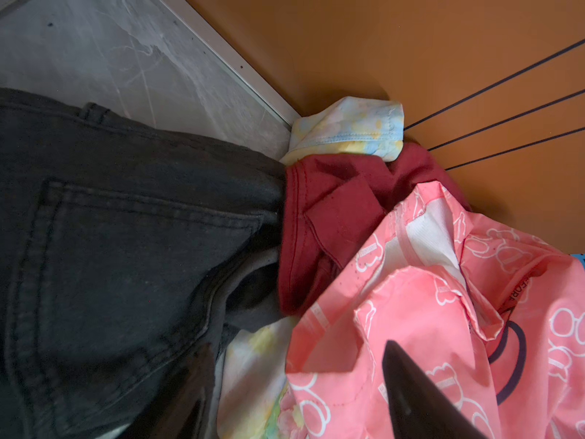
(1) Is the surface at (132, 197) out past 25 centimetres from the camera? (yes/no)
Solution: No.
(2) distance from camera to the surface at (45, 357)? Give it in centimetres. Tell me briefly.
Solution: Roughly 11.8 centimetres from the viewpoint.
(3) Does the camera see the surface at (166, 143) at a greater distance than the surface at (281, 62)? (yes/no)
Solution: No.
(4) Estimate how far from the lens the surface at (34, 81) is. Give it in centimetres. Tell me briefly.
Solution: About 16.3 centimetres from the camera.
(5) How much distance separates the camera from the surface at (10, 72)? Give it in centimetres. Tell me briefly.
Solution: Depth: 15.7 centimetres.
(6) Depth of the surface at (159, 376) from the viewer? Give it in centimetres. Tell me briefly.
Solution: Roughly 16.3 centimetres from the viewpoint.
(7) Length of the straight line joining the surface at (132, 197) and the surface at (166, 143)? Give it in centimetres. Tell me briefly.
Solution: ~3.7 centimetres
